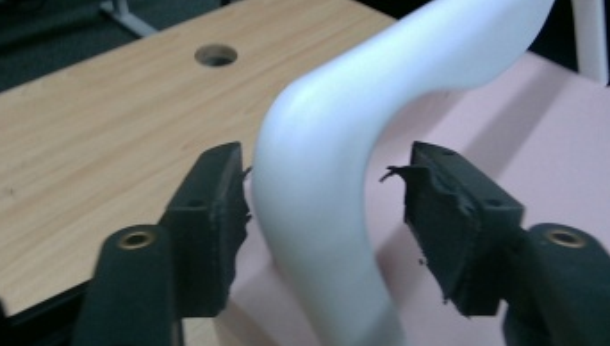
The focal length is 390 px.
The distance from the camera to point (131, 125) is 366 mm.
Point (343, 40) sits 511 mm from the camera.
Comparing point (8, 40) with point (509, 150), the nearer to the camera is point (509, 150).
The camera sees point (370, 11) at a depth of 572 mm.
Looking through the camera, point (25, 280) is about 255 mm away.
